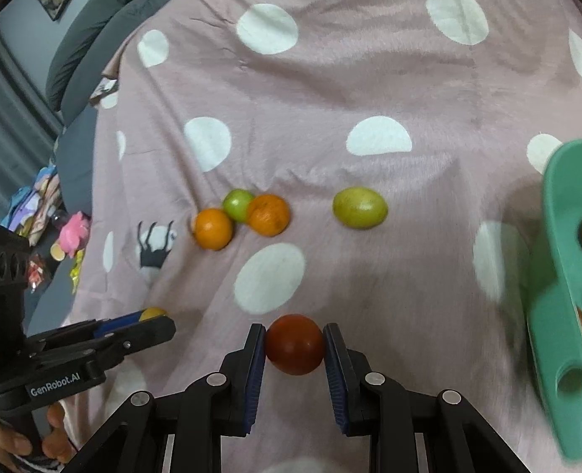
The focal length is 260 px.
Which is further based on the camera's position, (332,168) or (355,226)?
(332,168)

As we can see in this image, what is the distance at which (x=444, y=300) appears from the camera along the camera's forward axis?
127mm

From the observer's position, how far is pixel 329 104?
10.12 inches

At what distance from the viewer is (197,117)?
278 millimetres

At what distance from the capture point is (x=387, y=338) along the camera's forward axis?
14.2 cm

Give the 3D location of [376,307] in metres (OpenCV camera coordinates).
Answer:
(0.057, 0.047, 0.160)

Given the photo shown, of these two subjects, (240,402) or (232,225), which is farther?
(232,225)

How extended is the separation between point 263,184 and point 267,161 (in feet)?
0.084

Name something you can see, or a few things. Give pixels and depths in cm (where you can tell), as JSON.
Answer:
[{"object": "red tomato", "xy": [294, 344], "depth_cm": 10.0}, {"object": "green bowl", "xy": [564, 237]}]

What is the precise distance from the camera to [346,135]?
25.7cm

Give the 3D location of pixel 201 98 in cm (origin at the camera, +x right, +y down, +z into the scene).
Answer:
(-11.1, -17.6, 27.7)

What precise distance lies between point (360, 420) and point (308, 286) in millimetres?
140

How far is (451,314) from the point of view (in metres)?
0.118

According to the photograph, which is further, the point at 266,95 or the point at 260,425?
the point at 266,95

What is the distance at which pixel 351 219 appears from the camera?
7.91 inches

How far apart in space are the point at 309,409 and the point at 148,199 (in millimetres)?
301

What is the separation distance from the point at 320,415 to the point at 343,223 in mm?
154

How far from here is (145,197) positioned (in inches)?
11.74
